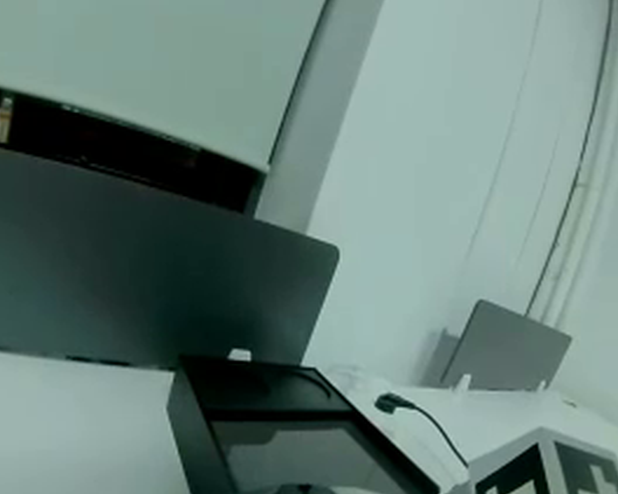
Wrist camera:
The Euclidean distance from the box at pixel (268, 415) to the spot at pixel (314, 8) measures 830 millimeters.
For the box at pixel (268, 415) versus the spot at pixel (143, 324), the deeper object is the spot at pixel (143, 324).
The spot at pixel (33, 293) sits 363 millimeters from the camera.
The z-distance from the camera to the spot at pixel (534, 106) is 950 millimeters.
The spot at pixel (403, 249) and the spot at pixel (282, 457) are 560 millimeters apart.
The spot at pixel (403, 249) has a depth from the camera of 755 millimeters.
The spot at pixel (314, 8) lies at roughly 749 millimeters from the camera.
